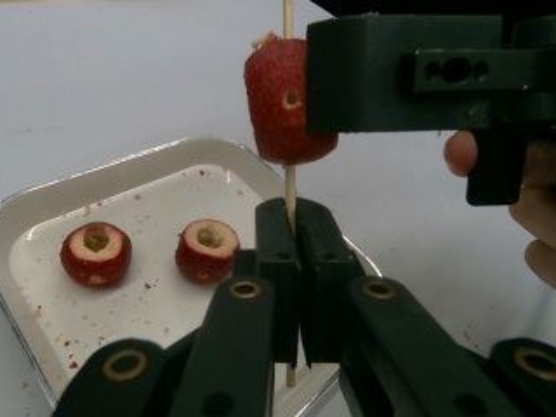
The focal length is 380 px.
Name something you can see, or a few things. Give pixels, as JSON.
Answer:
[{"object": "wooden skewer", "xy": [289, 186]}]

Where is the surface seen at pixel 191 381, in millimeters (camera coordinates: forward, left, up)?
(48, 11, -23)

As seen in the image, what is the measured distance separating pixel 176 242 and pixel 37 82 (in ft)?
0.549

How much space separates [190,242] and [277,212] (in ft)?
0.292

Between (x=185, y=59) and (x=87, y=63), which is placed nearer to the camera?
(x=87, y=63)

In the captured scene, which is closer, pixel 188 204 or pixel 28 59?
pixel 188 204

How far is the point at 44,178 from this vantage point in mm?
197

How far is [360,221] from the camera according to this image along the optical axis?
25.1cm

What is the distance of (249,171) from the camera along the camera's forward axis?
0.235 metres

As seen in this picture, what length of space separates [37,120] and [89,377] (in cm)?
22.7

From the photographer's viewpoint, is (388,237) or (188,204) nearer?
(188,204)

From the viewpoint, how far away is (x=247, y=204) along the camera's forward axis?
0.226 m

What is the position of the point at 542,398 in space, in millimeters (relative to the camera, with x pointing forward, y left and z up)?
(52, -35, -25)

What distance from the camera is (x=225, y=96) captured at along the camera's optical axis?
1.005ft

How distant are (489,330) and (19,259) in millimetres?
245

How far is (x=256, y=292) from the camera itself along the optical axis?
68 millimetres

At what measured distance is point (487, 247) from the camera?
10.68 inches

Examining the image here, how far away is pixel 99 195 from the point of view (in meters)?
0.193
